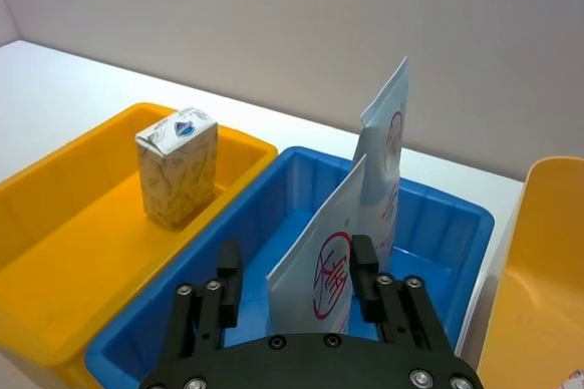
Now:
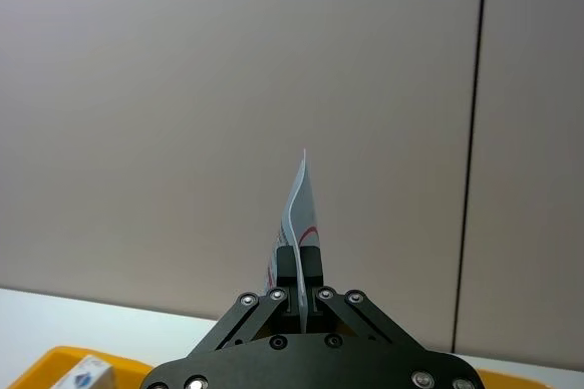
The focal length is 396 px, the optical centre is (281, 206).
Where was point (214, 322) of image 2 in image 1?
[313, 125]
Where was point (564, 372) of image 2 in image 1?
out of view
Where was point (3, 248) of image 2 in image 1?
[74, 1]
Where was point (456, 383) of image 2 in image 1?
on the gripper
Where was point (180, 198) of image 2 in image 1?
out of view
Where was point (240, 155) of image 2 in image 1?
out of view
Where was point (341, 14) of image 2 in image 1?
out of view
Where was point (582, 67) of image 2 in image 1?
out of view
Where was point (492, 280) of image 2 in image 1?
out of view
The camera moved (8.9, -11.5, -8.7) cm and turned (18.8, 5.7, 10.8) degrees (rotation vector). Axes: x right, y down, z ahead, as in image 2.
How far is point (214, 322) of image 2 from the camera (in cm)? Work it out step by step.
In image 1: (313, 125)
Lens distortion: small
Without the rotation = (313, 125) rotated by (-18.8, -5.7, -10.8) degrees = (270, 255)
Shift in y = 255 − 322 = -67 px
Pixels from centre = 255 − 206 = 49 px
Depth = (focal length × move down − pixels from centre × move ahead) ÷ shift = (396 × (-11.5) − 49 × (-8.7)) ÷ (-67) = (-4554 − (-426.3)) ÷ (-67) = -4127.7 ÷ (-67) = 61.6 cm
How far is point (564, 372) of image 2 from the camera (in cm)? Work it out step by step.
In image 1: out of view, so can't triangulate
Depth by eye ≈ 46.1 cm
